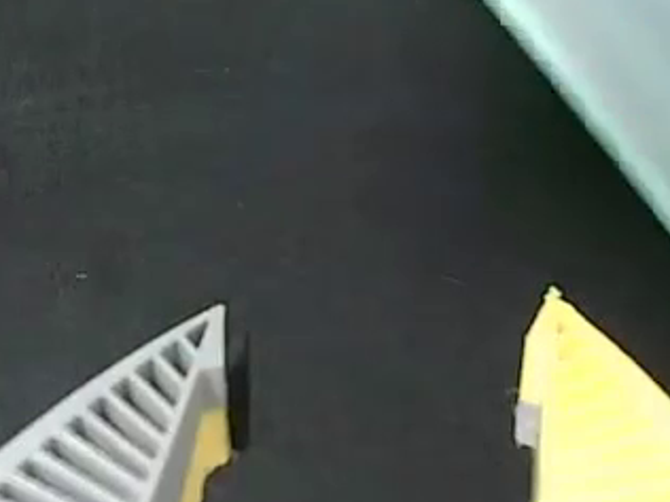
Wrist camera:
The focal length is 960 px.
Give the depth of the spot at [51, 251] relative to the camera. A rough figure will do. about 0.22 m
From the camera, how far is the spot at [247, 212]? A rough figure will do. about 0.22 m
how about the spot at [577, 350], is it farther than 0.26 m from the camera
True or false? false
